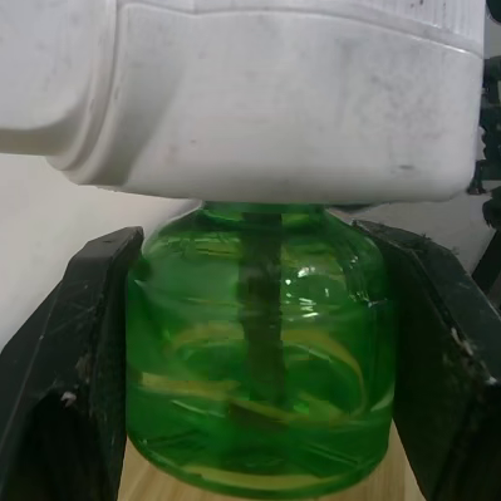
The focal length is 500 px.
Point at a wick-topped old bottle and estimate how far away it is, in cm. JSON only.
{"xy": [263, 315], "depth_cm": 6.8}
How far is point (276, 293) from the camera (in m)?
0.068
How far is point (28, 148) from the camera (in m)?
0.060
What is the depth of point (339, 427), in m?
0.070
